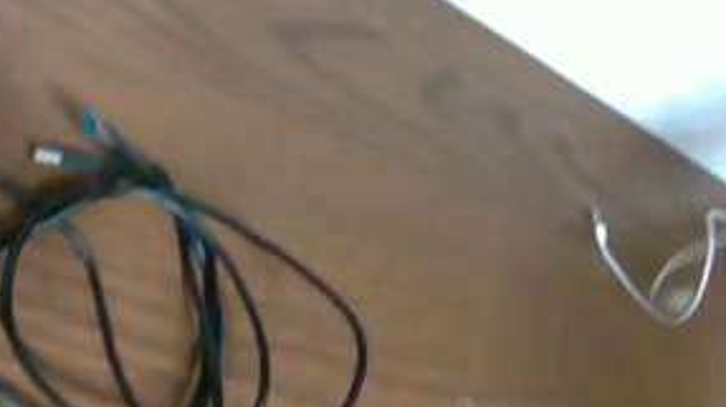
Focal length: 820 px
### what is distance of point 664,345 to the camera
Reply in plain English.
It's about 757 mm away.

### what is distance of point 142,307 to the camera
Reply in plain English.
It's about 368 mm away.

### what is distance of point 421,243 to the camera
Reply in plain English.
It's about 539 mm away.

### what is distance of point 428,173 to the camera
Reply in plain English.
It's about 569 mm away.

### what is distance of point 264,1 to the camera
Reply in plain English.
It's about 496 mm away.

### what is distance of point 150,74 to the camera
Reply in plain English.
It's about 414 mm away.

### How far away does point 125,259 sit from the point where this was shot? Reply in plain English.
369 mm from the camera.

